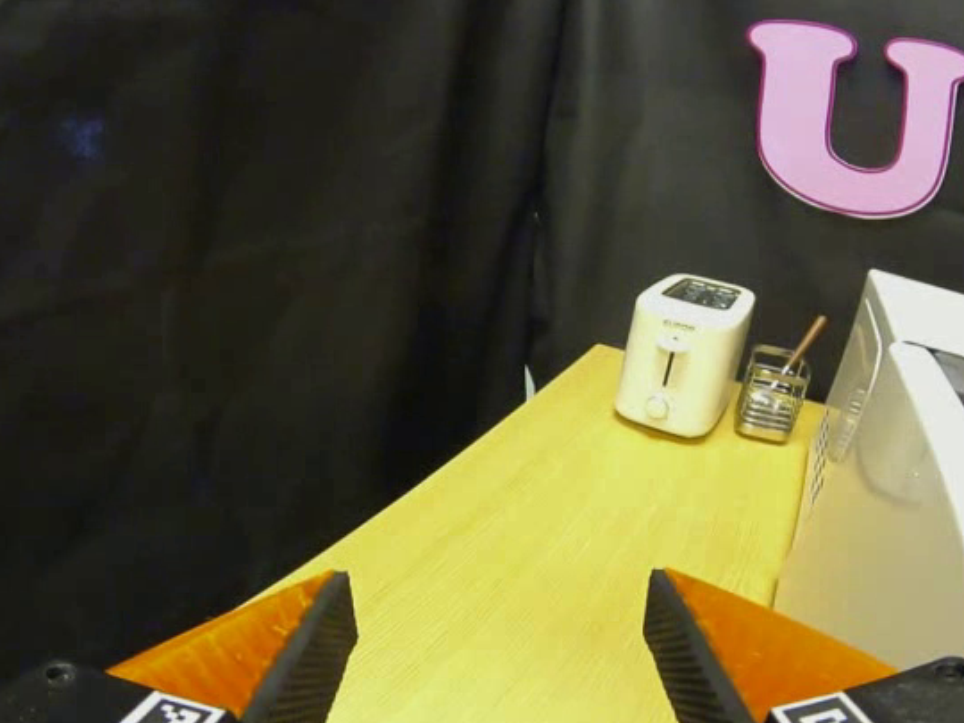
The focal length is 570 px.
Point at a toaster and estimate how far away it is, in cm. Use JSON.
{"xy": [684, 352], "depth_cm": 58.4}
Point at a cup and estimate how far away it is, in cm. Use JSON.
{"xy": [773, 393], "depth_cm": 61.6}
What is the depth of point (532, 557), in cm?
41.0
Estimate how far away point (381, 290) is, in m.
0.570
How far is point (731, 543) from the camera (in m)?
0.437
